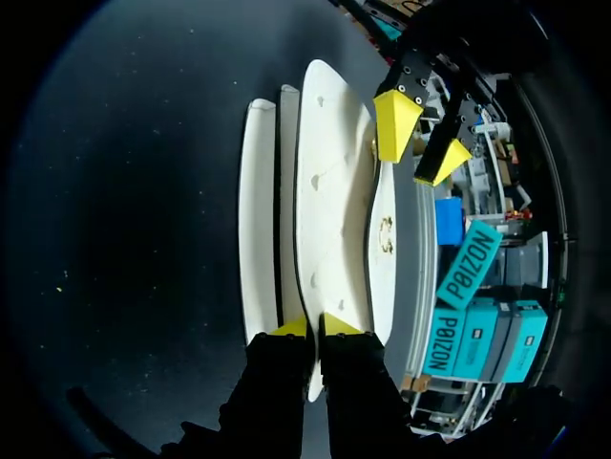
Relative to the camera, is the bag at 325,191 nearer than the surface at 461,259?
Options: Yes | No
Yes
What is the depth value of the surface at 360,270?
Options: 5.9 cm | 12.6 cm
12.6 cm
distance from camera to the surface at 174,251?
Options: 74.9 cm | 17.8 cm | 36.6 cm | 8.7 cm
8.7 cm
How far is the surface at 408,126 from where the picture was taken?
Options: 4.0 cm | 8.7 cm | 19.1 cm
8.7 cm
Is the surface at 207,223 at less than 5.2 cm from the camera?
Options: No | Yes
No
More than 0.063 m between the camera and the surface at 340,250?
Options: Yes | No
Yes
